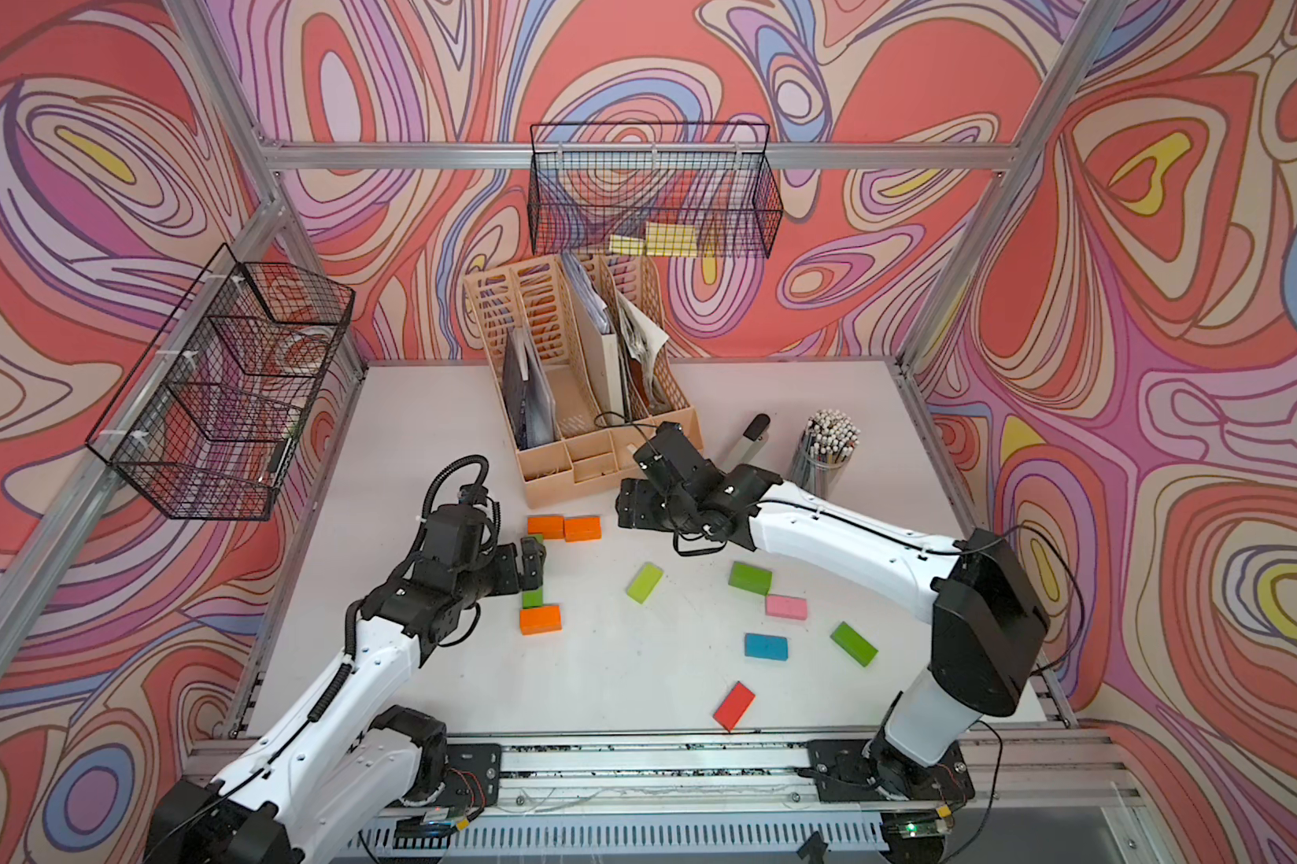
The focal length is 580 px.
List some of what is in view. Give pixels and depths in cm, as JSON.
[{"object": "red block", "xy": [737, 701], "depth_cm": 80.3}, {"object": "orange block", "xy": [582, 529], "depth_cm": 96.8}, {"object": "green block", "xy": [744, 575], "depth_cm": 90.5}, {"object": "orange block by organizer", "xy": [551, 526], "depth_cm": 96.3}, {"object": "orange block", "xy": [543, 620], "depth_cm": 89.0}, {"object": "pink block", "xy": [777, 606], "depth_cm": 89.4}]
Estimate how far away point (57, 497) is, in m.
0.586
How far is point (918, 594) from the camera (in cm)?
47.1
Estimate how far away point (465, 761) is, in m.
0.752
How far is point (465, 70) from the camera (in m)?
0.842
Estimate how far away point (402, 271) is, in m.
1.094
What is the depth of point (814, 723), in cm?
78.9
